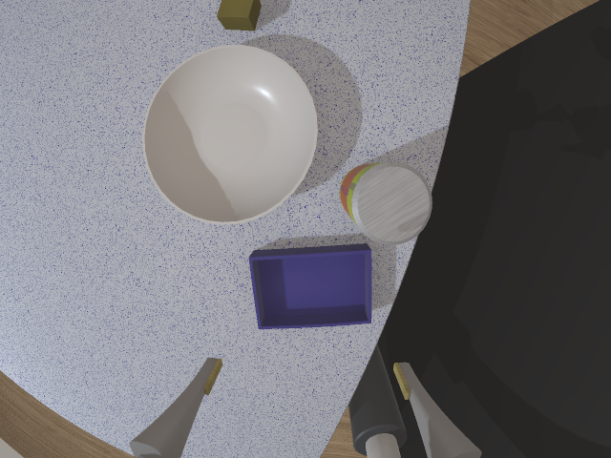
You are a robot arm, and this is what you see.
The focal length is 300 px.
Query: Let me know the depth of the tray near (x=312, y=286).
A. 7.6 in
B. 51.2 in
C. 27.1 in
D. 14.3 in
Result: D.
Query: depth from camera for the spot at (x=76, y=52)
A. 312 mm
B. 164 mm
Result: A.
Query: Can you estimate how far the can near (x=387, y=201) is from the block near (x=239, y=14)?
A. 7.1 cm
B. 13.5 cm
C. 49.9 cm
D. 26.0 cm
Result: D.
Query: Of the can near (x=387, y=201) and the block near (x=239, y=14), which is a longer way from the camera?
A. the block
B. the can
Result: A.
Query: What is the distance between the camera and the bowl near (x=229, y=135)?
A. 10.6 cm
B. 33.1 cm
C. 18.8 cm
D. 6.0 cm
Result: B.
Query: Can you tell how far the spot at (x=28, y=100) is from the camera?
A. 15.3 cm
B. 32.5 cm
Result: B.
